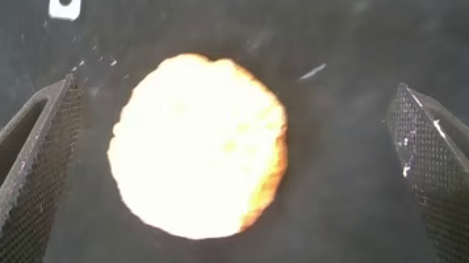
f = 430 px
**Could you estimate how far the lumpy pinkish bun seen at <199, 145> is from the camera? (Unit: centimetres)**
17.0 centimetres

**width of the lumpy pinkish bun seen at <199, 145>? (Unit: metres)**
0.076 metres

